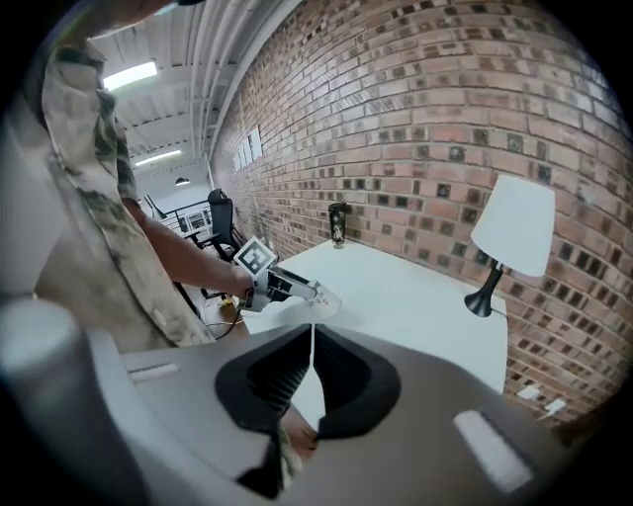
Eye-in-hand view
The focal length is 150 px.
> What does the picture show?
A fisheye view past dark gripper jaws shows a person in a camouflage-patterned top holding a device with a square marker over a white table by a brick wall, with a lamp on the table.
> Find the distance between the point at column 323, row 300 and the camera. No need to be exact. Reply in plain English.
The camera is 336 mm from the point at column 323, row 300.
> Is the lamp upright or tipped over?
The lamp is standing upright.
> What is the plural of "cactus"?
The plural of "cactus" is "cacti" or "cactuses".
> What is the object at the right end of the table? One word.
Lamp
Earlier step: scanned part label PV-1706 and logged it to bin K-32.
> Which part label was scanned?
PV-1706
